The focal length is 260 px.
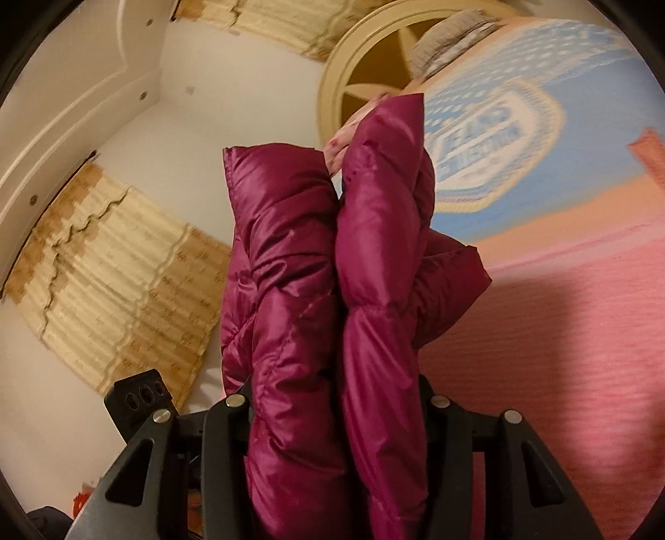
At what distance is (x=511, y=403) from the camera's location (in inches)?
4.67

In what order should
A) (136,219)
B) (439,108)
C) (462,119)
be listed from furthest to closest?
(136,219) > (439,108) > (462,119)

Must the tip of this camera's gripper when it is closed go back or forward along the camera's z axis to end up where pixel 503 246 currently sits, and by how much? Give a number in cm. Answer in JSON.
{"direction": "forward", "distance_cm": 6.3}

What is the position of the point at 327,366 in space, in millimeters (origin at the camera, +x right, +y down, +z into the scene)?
(-2, 24, 74)

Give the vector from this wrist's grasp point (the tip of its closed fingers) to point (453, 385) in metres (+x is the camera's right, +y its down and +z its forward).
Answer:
(0.087, 0.038, 0.037)

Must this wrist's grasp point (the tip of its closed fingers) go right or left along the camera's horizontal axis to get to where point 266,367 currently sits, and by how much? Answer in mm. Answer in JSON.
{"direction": "left", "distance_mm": 22}

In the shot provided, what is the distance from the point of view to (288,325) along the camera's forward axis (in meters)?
0.075

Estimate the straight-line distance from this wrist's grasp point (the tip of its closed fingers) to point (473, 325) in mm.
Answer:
121

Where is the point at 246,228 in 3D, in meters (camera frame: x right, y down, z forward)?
(-0.033, -0.022, 0.091)

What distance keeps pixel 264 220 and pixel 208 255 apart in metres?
1.901

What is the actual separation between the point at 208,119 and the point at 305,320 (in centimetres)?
263.3

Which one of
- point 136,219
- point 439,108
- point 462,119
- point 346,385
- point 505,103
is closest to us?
point 346,385

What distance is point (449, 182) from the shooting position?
0.320m

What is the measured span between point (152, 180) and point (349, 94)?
167.7 cm

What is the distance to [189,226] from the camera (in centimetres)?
169.0

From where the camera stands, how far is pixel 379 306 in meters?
0.070

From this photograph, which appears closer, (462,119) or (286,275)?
(286,275)

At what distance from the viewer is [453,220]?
276 millimetres

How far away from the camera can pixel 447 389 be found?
16.8 centimetres

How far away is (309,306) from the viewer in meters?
0.077

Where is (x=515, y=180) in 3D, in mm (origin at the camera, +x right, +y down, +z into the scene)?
(194, -113, 208)

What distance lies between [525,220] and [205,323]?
72.65 inches

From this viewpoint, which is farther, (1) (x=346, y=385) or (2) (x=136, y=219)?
(2) (x=136, y=219)

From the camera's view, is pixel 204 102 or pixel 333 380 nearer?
pixel 333 380

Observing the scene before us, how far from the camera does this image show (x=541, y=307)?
0.442 ft

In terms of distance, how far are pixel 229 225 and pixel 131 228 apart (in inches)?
32.33

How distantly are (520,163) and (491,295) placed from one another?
17.1cm
